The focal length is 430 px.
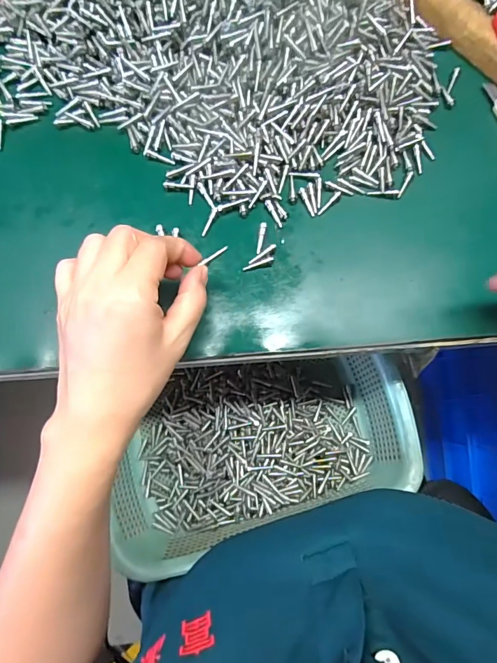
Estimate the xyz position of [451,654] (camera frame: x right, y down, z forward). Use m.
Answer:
(0.083, 0.132, 0.174)

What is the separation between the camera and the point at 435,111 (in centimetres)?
35.5

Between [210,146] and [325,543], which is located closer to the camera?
[325,543]

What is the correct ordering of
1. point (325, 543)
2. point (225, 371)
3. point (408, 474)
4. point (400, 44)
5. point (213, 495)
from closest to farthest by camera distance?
point (325, 543) → point (400, 44) → point (408, 474) → point (213, 495) → point (225, 371)

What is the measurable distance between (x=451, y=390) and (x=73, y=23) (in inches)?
35.20

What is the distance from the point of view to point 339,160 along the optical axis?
342 millimetres

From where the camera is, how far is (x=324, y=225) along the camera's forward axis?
33.7 cm

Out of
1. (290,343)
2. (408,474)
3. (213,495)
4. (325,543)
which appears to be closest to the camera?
(325,543)

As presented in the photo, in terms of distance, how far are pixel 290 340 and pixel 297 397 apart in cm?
15.6

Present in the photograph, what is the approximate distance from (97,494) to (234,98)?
30.5 cm

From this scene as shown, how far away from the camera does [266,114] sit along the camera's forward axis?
342 mm

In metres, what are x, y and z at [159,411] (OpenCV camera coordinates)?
(-0.099, 0.089, 0.472)

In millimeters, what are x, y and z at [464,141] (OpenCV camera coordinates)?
(179, -157, 353)

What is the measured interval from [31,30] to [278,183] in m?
0.238

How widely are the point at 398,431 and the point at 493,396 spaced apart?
49.3 cm

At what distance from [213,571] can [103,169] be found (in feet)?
0.981

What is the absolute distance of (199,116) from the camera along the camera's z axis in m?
0.342

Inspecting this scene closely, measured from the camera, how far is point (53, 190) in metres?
0.338

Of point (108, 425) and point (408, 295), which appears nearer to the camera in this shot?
point (108, 425)

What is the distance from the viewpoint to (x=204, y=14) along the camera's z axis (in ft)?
1.109

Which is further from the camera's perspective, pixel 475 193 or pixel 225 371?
pixel 225 371

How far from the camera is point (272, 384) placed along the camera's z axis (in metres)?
0.456

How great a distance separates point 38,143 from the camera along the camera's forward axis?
34.2 centimetres
